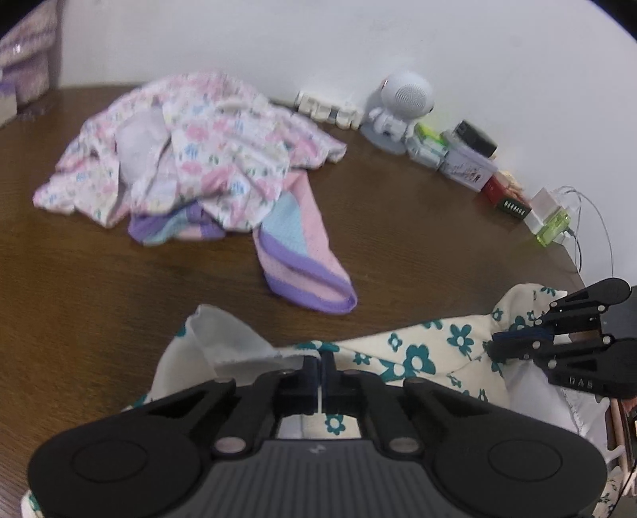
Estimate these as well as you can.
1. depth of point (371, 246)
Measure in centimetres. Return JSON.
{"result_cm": 26.5}
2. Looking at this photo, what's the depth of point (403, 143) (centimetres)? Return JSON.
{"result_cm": 43.1}
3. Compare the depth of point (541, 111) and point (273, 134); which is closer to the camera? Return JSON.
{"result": "point (273, 134)"}
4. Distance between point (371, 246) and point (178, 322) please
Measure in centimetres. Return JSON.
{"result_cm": 17.6}
